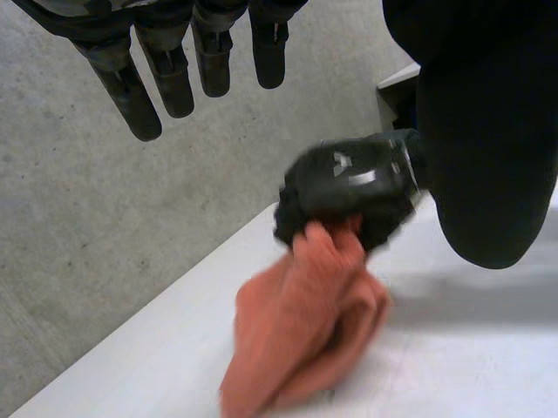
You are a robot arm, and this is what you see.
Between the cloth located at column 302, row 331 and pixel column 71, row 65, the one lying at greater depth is pixel column 71, row 65.
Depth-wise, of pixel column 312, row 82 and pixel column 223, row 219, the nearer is pixel column 223, row 219.
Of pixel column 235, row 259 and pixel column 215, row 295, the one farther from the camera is pixel column 235, row 259.
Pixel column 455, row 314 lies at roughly 34.7 centimetres from the camera.
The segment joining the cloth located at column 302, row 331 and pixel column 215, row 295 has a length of 36.1 centimetres.
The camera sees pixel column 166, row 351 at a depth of 50.2 centimetres.
